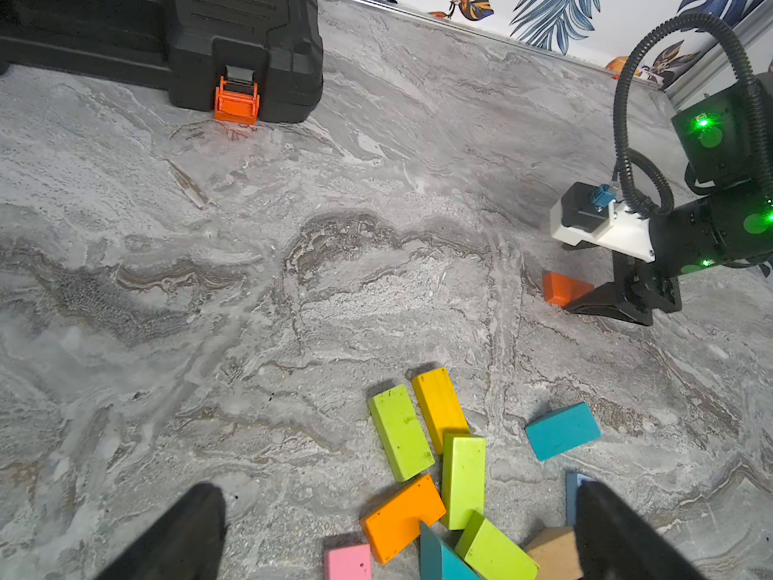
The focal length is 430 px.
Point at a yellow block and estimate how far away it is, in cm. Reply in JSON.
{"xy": [435, 390], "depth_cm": 36.0}
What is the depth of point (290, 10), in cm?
39.3
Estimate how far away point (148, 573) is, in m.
0.07
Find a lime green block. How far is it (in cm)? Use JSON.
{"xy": [465, 449], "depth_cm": 33.5}
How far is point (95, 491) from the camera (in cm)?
25.9
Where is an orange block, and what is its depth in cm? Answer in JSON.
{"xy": [392, 527], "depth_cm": 30.2}
